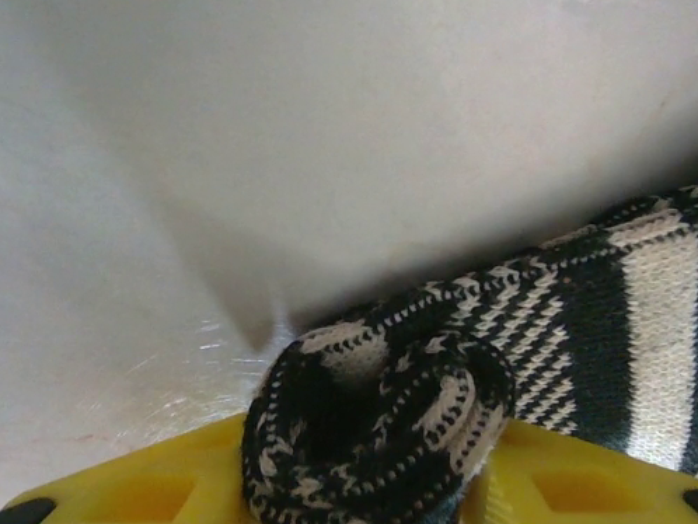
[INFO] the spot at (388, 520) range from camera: 64 millimeters
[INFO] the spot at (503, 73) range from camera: 63 millimeters
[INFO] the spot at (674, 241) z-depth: 76 millimeters
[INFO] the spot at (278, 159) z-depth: 64 millimeters
